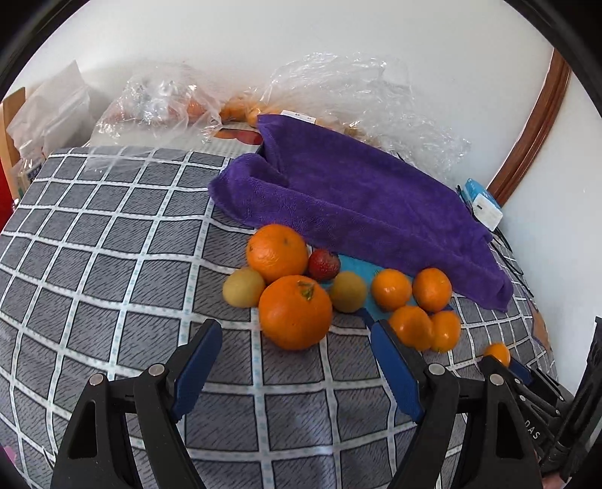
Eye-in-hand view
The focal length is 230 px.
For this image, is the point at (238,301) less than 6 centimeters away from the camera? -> no
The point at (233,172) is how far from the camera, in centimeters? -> 16.7 centimeters
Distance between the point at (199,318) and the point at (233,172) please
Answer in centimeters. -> 11.2 centimeters
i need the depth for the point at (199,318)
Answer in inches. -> 4.8 inches
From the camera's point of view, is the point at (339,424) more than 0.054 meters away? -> yes
